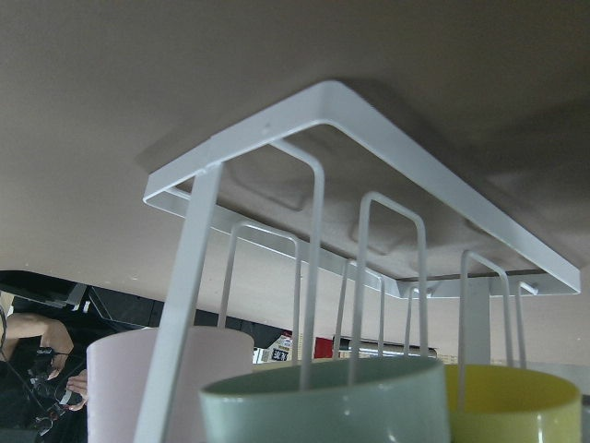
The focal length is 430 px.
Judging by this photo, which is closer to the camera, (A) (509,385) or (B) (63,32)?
(B) (63,32)

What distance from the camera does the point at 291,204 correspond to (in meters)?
0.231

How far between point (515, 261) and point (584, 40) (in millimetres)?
188

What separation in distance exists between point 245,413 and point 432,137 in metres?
0.108

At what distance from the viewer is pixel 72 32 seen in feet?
0.418

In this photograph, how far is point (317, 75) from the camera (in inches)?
5.09

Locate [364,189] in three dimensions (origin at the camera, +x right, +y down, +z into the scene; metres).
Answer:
(0.032, -0.016, 0.201)

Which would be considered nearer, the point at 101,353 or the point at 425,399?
the point at 425,399

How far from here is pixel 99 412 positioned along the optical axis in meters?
0.175

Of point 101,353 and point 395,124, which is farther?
point 101,353

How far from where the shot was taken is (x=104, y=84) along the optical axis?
151mm

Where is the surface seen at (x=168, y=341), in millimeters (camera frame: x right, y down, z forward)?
(-44, 40, 148)

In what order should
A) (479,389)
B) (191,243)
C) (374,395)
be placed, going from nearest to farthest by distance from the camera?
(374,395) < (191,243) < (479,389)

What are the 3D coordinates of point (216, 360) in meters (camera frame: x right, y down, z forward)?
(-0.034, 0.058, 0.182)

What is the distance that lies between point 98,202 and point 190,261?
156mm

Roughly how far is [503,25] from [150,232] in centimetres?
28.6

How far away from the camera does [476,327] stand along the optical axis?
0.294m

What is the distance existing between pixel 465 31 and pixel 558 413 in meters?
0.122

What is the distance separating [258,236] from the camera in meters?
0.262

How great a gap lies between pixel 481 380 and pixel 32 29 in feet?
0.755

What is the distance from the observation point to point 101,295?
70.7cm

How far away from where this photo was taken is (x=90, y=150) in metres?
0.205

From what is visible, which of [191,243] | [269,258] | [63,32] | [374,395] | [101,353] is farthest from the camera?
[269,258]
